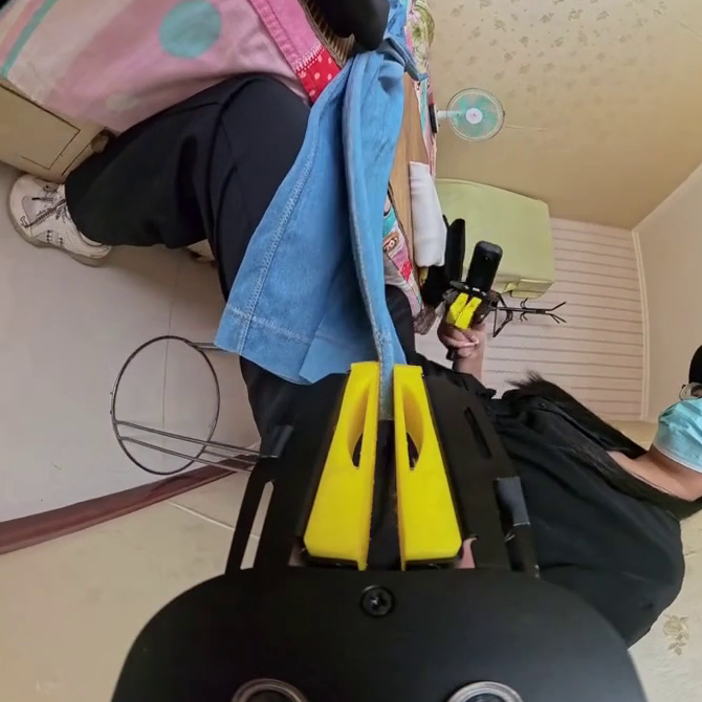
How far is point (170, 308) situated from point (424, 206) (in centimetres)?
96.9

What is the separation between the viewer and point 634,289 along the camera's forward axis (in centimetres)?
268.1

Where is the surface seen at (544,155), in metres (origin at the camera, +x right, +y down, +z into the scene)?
(1.803, -1.978, 2.152)

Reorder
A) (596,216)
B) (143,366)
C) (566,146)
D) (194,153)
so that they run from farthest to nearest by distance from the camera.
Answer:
(596,216), (566,146), (143,366), (194,153)

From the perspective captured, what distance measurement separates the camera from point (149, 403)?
781 mm

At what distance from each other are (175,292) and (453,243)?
4.016 ft

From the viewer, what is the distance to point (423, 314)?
1613 millimetres

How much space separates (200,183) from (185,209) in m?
0.051

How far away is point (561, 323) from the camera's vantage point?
2.991 m

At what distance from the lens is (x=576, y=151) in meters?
1.929

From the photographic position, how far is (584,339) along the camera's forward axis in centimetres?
289.2

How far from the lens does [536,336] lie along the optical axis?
3.100m

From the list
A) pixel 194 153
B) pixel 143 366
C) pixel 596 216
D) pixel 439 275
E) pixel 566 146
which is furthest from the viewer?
pixel 596 216

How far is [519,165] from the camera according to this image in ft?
7.843

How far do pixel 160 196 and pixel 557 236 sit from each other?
13.531 feet

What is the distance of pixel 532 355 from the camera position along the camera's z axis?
310.9 centimetres

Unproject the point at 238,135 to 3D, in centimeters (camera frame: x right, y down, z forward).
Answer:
(-14.0, -25.3, 28.9)

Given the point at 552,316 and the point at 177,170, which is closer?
the point at 177,170

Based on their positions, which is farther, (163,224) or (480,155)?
(480,155)

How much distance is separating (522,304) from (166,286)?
11.325 ft

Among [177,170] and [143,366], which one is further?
[143,366]

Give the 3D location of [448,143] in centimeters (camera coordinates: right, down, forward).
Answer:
(86.5, -201.7, 235.9)

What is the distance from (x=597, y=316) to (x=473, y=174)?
7.515 ft
